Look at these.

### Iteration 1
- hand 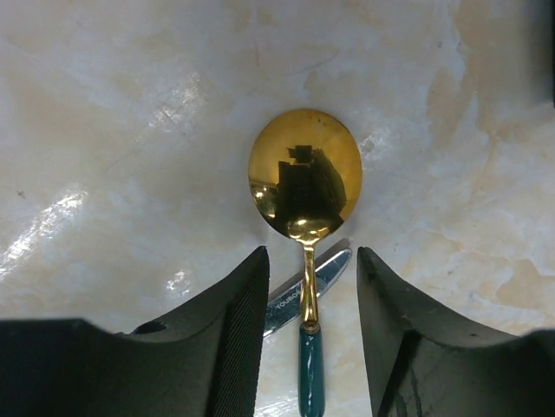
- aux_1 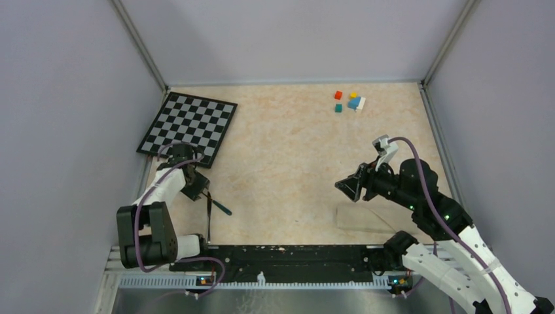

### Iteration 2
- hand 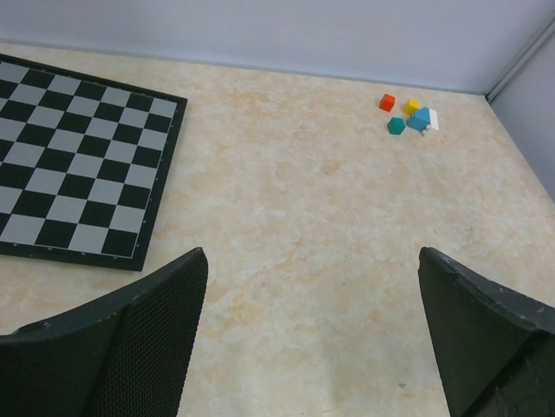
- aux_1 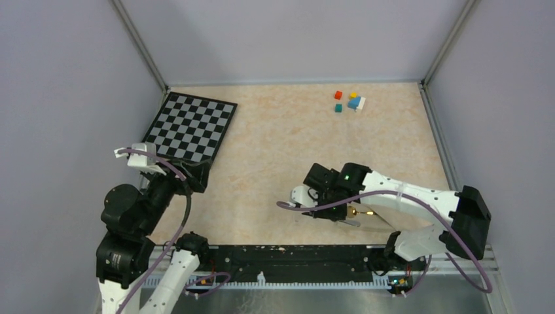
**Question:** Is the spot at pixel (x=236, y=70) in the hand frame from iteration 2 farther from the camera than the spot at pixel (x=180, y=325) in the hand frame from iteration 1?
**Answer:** Yes

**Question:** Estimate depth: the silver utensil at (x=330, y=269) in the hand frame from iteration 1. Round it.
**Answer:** 7 inches

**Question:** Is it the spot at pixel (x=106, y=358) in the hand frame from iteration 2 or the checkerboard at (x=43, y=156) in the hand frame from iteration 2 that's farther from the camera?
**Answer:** The checkerboard at (x=43, y=156) in the hand frame from iteration 2

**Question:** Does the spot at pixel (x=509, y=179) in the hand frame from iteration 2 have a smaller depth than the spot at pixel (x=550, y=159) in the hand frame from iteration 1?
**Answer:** No

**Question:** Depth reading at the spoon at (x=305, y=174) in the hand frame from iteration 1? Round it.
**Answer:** 5 inches

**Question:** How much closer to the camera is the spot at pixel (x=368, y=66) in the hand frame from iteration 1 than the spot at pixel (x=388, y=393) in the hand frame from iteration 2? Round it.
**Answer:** 14 inches

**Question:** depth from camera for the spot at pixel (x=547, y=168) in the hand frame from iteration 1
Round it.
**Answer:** 6 inches

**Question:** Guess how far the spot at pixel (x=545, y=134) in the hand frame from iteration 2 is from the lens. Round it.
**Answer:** 34 inches

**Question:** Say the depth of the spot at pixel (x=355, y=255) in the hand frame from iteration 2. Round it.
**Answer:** 23 inches

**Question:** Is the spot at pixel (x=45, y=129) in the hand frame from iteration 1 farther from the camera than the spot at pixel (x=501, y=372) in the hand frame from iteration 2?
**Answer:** Yes

